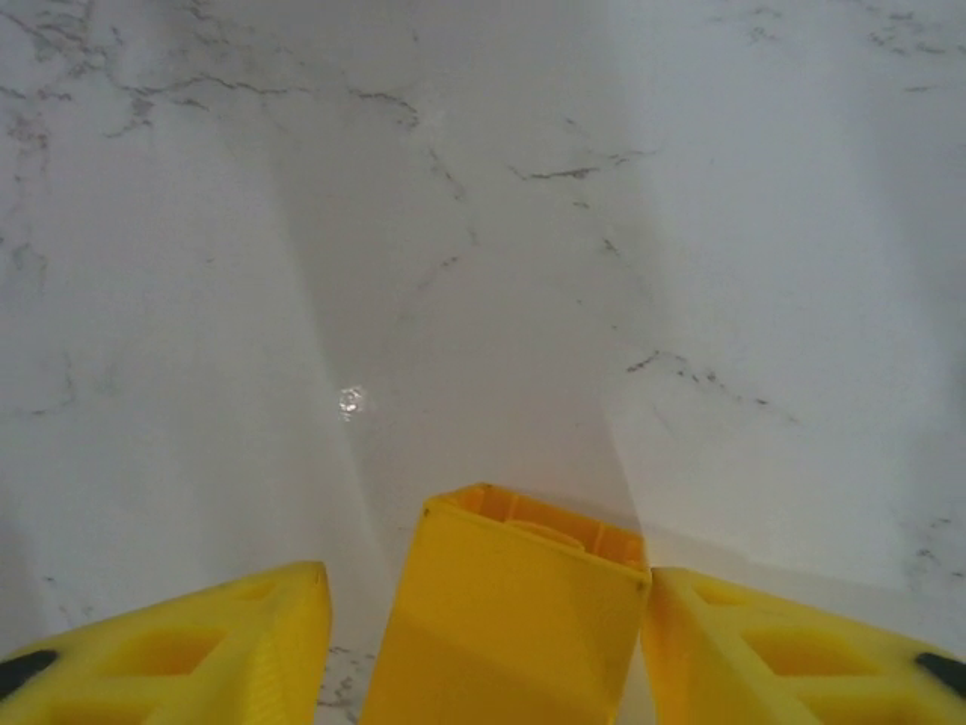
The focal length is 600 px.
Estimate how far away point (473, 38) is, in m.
0.123
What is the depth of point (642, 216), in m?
0.111
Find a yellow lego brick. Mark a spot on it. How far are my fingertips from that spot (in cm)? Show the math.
Where the fingertips would meet: at (486, 596), depth ≈ 9.3 cm
Yellow lego brick: at (521, 595), depth ≈ 7.7 cm
Forward = object depth - fingertip depth = 7.7 - 9.3 = -1.6 cm
Right of the fingertips ≈ 0.4 cm
Down from the fingertips ≈ -0.6 cm
Straight-line distance = √(forward² + right² + down²) = √((-1.6)² + 0.4² + (-0.6)²) = 1.8 cm
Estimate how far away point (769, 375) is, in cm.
10.2
